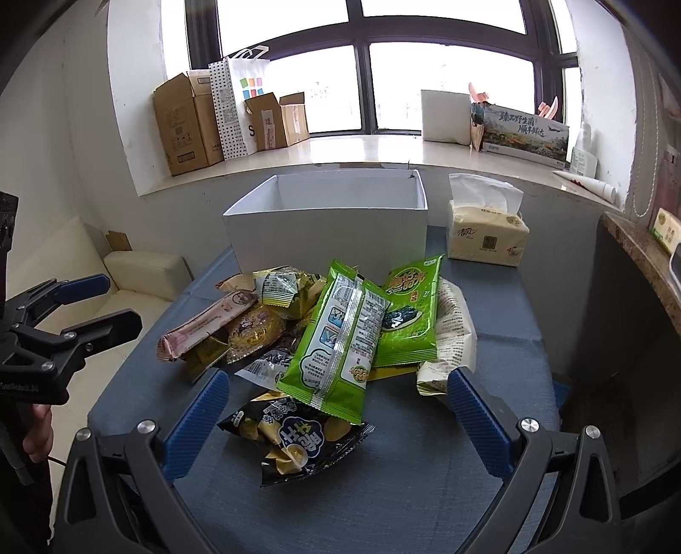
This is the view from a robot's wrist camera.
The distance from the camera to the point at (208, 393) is nine centimetres.
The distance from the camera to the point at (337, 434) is twenty centimetres.
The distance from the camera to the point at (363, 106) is eighty-three centimetres.
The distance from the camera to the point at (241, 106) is sixty-nine centimetres.
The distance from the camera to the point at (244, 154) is seventy-nine centimetres.
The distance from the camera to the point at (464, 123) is sixty-one centimetres.
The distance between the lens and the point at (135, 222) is eighty-one centimetres.
